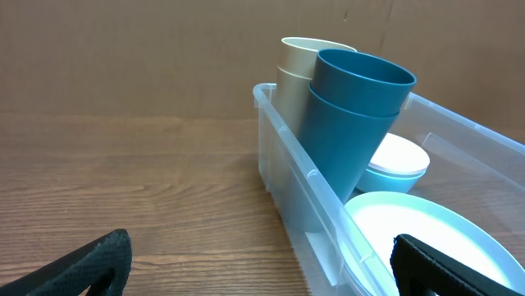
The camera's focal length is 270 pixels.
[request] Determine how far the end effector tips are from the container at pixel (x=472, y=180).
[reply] About 14.9 inches.
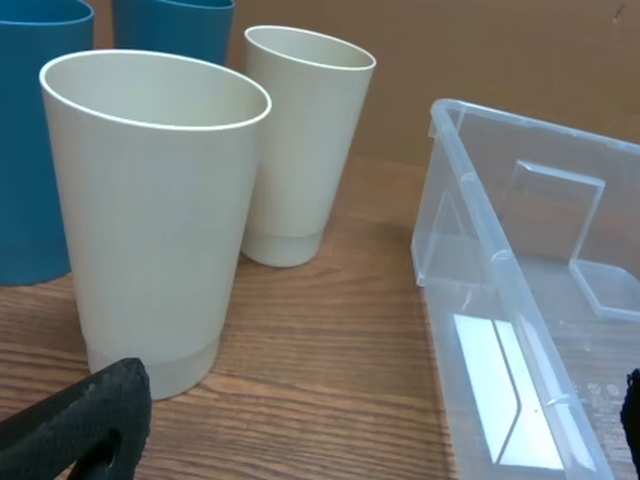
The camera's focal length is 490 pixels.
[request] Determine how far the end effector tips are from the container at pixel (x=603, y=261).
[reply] About 17.7 inches.
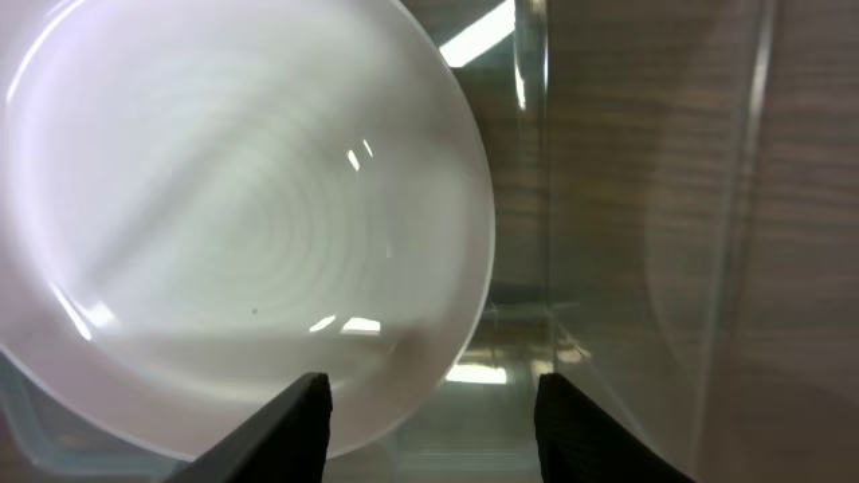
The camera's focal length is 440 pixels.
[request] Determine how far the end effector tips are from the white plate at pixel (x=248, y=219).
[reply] About 3.6 inches.
